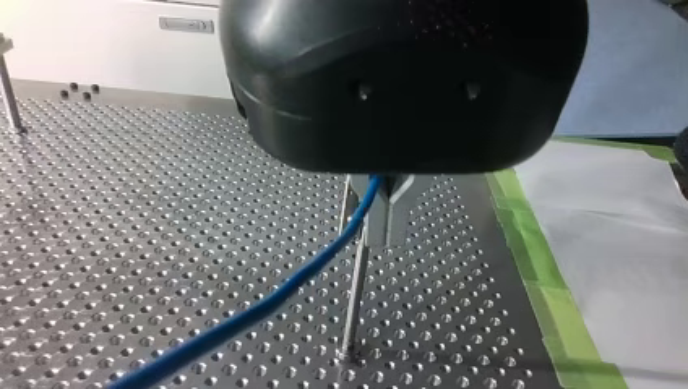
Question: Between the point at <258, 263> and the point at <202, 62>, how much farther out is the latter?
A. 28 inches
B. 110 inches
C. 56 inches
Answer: A

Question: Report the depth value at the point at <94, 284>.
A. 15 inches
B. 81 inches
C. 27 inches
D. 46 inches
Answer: A

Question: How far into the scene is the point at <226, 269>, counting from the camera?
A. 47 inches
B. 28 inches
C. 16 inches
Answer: C

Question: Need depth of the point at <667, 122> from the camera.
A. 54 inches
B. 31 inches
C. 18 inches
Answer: B

